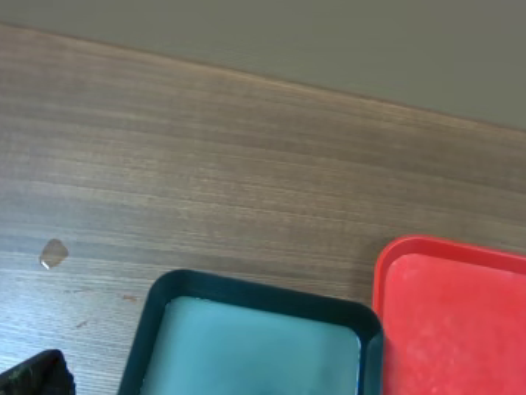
To bring the tool in line with the dark tray seen at (261, 298), nudge it left.
To be level with the dark tray seen at (261, 298), the gripper must still advance 0.255m.
